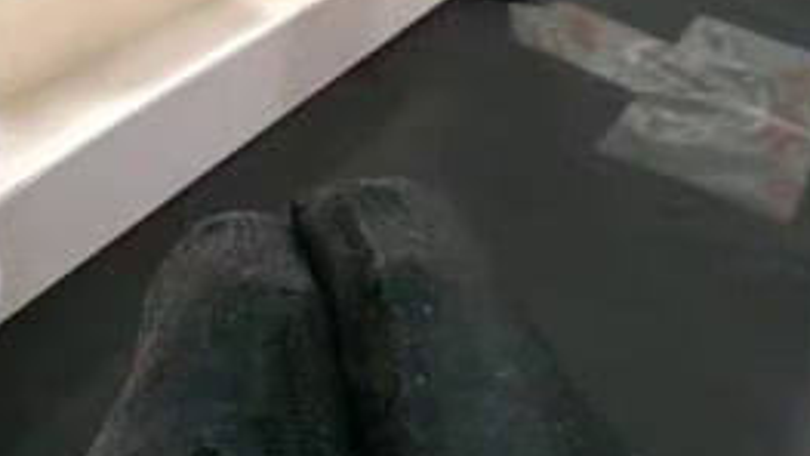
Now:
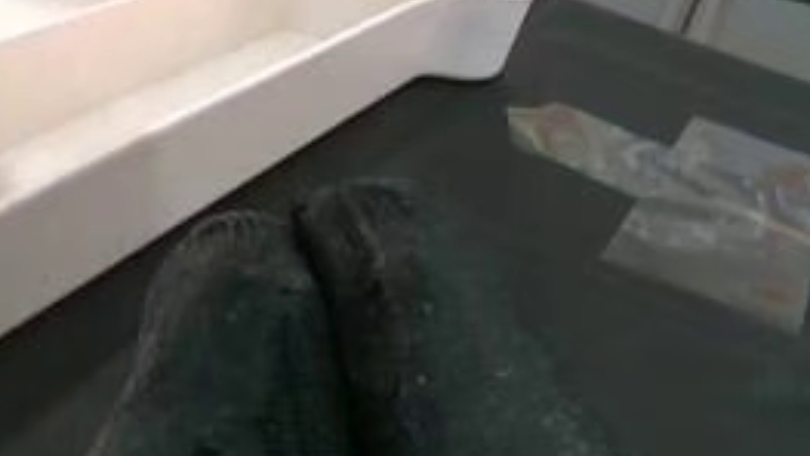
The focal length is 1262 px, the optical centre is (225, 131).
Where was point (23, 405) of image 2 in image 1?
[101, 343]
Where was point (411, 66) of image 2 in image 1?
out of view
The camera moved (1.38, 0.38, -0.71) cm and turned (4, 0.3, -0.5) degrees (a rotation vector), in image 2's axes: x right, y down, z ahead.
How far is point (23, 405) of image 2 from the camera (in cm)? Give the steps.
Same point in image 1: (101, 343)
Lens distortion: small
With the camera's turn undone = (101, 343) rotated by (-4, -0.3, 0.5) degrees = (90, 434)
Disparity in x = 90 - 23 = 67 px
Pixels from centre = 90 - 225 = -135 px
Depth = (focal length · move right - pixels from centre · move ahead) / disparity = (1262 · 1.38 - (-135) · (-0.71)) / 67 = (1741.56 - 95.85) / 67 = 1645.71 / 67 = 24.6 cm
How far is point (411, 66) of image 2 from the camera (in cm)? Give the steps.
Same point in image 1: out of view, so can't triangulate
Depth ≈ 44.9 cm
